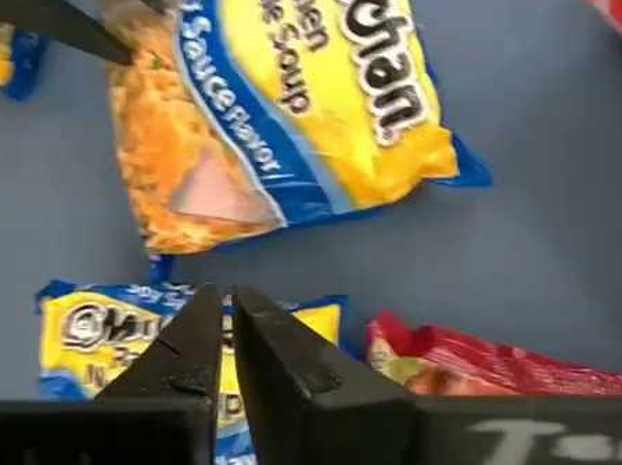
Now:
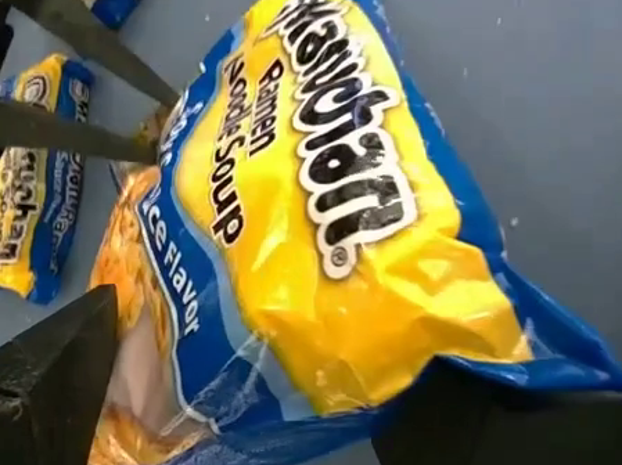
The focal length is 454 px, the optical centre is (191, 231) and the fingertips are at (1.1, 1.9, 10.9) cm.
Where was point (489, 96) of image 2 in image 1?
out of view
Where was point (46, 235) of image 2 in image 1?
[24, 33]
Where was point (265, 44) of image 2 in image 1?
out of view
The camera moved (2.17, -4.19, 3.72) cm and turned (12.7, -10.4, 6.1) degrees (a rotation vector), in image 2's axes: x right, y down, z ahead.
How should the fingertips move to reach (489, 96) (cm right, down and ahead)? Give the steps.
In image 1: out of view, so can't triangulate
Depth by eye: about 10.7 cm
Right of the camera = (x - centre x) * depth / focal length = (489 - 191) * 10.7 / 454 = 7.0 cm
Down from the camera = (y - centre y) * depth / focal length = (96 - 231) * 10.7 / 454 = -3.2 cm
Offset = (right, down, depth) - fingertips = (7.0, -3.2, 10.7) - (1.1, 1.9, 10.9) = (5.9, -5.1, -0.2) cm
Would the fingertips close on that exact spot? no
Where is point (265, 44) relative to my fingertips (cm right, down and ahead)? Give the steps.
In image 1: out of view, so can't triangulate
Depth by eye: about 12.1 cm
Right of the camera = (x - centre x) * depth / focal length = (265 - 191) * 12.1 / 454 = 2.0 cm
Down from the camera = (y - centre y) * depth / focal length = (44 - 231) * 12.1 / 454 = -5.0 cm
Offset = (right, down, depth) - fingertips = (2.0, -5.0, 12.1) - (1.1, 1.9, 10.9) = (0.9, -6.9, 1.2) cm
Would the fingertips close on that exact spot? no
